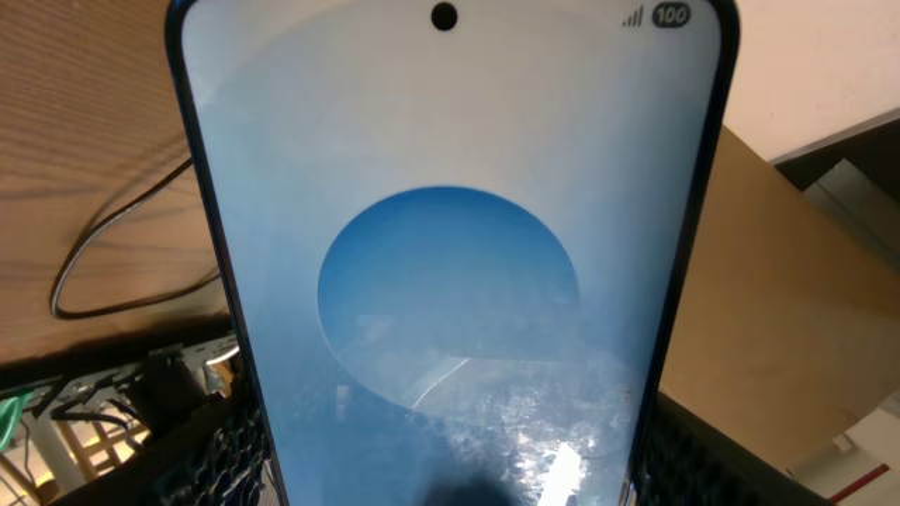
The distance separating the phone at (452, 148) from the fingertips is 57 mm.
